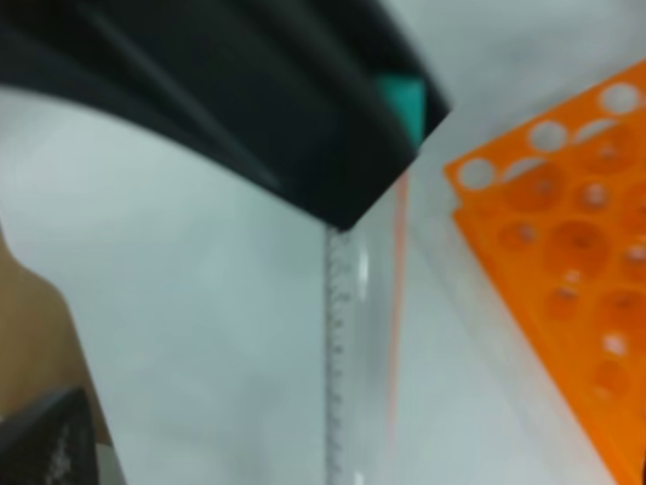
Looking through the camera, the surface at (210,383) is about 39.5 cm away.
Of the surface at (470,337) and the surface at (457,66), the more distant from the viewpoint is the surface at (457,66).
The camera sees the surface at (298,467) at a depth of 36.7 cm.
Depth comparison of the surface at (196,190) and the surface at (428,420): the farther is the surface at (196,190).
